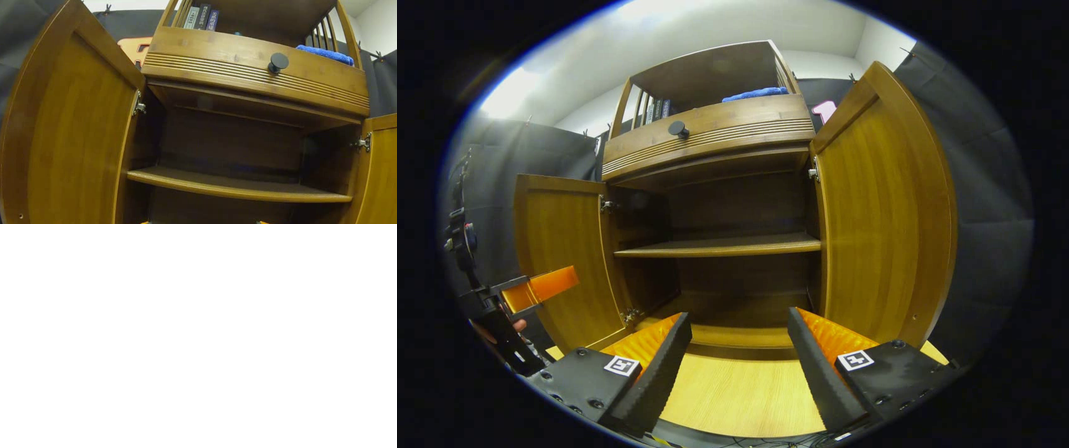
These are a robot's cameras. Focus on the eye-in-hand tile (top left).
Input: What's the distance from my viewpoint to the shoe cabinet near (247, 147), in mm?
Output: 750 mm
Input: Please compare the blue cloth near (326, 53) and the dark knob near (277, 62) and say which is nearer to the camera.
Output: the dark knob
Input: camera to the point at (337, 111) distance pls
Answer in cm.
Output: 41.2 cm
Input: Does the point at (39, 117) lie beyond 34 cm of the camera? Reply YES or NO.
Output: NO
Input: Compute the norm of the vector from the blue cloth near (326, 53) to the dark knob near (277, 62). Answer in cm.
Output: 21.2 cm
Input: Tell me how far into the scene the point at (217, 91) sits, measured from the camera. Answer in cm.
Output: 43.4 cm
